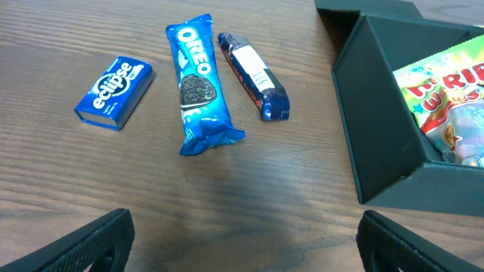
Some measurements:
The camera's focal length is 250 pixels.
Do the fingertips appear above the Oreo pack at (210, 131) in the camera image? No.
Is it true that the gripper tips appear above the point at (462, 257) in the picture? Yes.
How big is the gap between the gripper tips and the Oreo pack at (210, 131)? Close to 11.8 cm.
